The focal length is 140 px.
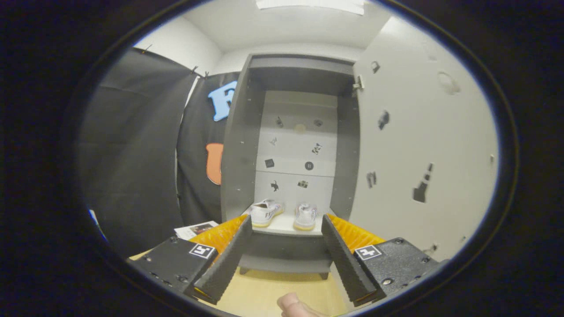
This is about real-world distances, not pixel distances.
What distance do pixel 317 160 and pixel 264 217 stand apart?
36.2 centimetres

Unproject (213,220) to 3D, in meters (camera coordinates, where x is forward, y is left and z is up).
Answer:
(0.790, 0.492, -0.477)

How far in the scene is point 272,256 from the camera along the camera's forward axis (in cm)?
42.0

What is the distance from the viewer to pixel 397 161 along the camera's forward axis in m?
0.200

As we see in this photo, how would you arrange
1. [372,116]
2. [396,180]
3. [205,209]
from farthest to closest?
[205,209] → [372,116] → [396,180]

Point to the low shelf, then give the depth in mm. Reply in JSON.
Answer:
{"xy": [282, 226], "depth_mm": 370}

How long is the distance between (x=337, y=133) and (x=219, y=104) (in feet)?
2.693

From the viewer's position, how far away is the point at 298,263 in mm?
383

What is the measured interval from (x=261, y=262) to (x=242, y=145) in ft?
1.596

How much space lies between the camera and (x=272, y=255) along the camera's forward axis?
428 mm

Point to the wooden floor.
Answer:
[269, 294]

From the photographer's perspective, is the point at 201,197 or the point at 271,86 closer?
the point at 271,86

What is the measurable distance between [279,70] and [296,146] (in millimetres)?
372

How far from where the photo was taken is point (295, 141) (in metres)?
0.613

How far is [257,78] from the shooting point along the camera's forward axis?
0.466 m

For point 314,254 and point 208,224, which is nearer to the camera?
point 314,254

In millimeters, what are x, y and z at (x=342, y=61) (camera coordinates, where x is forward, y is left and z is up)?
(370, -213, 426)

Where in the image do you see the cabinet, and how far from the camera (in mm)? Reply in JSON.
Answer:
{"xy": [238, 154], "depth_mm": 418}

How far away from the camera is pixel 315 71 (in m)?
0.410

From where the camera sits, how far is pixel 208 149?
827mm

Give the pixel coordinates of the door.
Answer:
(423,145)
